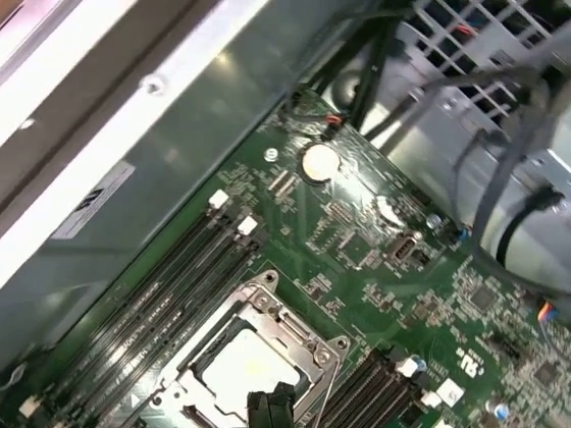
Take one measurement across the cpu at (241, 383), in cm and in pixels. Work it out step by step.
True size ≈ 4.4 cm
Endpoints: (218, 406), (275, 350)
Size in the image = √((275 - 218)² + (406 - 350)²) = 80 px
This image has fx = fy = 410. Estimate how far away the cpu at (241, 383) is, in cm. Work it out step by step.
Distance from the camera = focal length × true size / size in the image = 410 × 4.4 / 80 = 22.6 cm
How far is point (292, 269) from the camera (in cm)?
23.2
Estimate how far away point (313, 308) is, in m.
0.233
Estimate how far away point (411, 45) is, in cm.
24.0
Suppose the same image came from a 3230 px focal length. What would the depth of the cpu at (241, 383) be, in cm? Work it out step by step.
Distance from the camera = focal length × true size / size in the image = 3230 × 4.4 / 80 = 177.7 cm
